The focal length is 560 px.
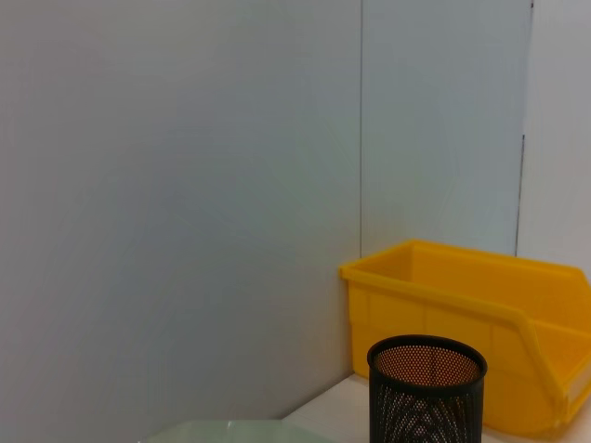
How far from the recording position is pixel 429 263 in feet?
2.101

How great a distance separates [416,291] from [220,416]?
20.1 cm

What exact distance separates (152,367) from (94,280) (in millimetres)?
86

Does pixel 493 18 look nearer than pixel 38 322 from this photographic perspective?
No

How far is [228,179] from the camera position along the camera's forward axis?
1.455 feet

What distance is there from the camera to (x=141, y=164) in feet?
1.265

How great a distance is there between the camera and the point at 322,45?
50.4 centimetres

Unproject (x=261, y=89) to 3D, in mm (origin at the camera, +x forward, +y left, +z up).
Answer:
(458, 27, 107)

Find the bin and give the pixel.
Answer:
(462,294)

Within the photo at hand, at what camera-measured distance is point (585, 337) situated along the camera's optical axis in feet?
1.765

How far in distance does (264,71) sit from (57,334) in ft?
0.819

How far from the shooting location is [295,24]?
0.475 meters

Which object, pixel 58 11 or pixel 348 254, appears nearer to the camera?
pixel 58 11

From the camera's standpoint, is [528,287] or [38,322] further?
[528,287]

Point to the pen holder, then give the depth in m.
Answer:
[428, 392], 0.367 m

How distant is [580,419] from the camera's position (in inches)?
20.13

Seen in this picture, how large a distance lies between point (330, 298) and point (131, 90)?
0.288 m

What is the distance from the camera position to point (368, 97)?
1.849ft

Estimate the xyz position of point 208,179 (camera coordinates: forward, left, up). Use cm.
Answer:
(42.9, 6.6, 3.2)
